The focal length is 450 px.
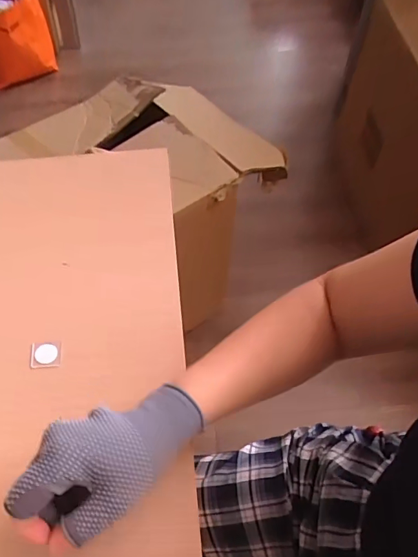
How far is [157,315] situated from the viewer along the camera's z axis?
1.575ft

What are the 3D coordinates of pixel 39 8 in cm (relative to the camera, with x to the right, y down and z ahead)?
(-68.7, -101.5, 203.6)

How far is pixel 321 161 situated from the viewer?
1.665 m

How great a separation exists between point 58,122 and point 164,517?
98.7cm

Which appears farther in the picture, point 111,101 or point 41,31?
point 41,31

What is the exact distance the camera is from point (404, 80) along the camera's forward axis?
148.4 centimetres

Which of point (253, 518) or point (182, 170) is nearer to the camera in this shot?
point (253, 518)

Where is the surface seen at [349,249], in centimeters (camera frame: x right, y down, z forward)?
(43.6, -6.3, 156.2)

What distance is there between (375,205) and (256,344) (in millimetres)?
1225

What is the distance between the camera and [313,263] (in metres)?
1.506

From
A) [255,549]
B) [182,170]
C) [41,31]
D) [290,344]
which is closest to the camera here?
[290,344]

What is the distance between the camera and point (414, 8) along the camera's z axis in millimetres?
1342

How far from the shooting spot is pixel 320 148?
1636mm

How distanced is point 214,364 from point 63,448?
143 millimetres

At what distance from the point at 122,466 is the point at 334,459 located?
0.958ft

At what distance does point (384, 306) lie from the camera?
38.7 cm

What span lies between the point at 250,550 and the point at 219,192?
0.712m

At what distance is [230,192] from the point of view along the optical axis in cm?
101.6

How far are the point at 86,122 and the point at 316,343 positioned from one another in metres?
0.906

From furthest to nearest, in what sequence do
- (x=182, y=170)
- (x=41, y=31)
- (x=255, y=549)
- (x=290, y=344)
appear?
(x=41, y=31) → (x=182, y=170) → (x=255, y=549) → (x=290, y=344)

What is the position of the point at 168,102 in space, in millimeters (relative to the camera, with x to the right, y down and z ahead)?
(-96, -355, 1092)

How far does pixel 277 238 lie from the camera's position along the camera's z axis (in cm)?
150.8
